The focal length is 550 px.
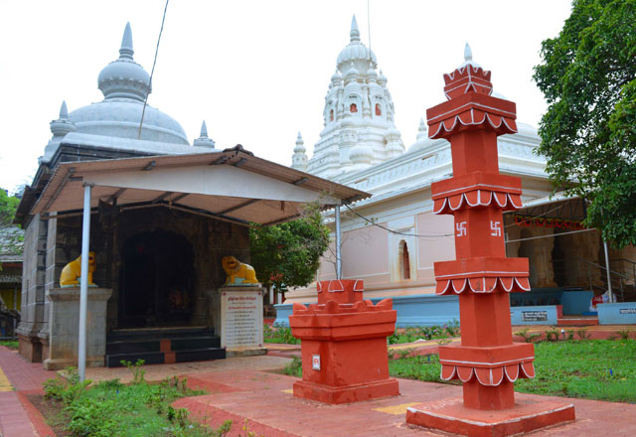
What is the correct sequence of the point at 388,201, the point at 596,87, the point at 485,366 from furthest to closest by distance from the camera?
the point at 388,201, the point at 596,87, the point at 485,366

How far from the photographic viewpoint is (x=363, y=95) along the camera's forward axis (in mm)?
39594

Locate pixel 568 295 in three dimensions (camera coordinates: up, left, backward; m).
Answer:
(-3.06, -9.97, -21.94)

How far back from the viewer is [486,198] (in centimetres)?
523

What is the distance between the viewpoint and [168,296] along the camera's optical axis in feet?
43.9

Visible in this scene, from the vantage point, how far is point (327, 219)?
25.5m

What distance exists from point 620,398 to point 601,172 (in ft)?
20.5

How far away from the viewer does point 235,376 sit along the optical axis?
9211 mm

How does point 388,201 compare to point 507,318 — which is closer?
point 507,318

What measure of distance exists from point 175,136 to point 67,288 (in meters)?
7.77

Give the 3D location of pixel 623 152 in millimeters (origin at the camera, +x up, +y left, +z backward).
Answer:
(1473, -6813, -12312)

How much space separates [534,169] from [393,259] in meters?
6.45

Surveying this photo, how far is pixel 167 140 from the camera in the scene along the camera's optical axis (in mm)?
17391

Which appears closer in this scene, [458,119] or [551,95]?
[458,119]

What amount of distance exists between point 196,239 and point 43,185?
4.03 m

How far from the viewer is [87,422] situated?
18.2ft

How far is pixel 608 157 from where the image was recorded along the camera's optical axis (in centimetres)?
1127

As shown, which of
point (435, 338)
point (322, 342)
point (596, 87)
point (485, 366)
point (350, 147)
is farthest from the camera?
point (350, 147)

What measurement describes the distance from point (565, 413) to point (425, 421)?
1.27 metres

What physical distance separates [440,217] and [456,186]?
14.9 meters

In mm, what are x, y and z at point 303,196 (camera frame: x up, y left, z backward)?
(432, 279, -10680)

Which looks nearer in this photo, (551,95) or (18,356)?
(551,95)

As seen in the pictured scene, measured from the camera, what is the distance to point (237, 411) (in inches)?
241
